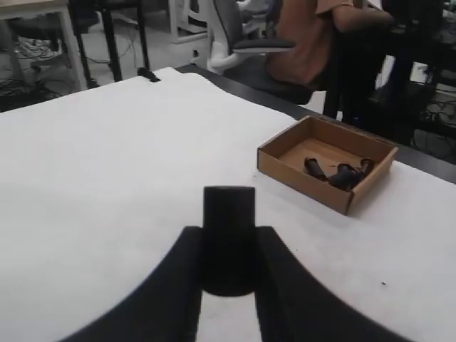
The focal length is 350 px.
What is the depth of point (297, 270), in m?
0.09
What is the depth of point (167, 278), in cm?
8.2
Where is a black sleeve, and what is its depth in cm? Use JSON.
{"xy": [229, 232], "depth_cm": 10.8}
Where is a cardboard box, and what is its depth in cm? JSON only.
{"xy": [286, 167], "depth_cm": 49.8}
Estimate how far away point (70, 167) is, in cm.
54.1
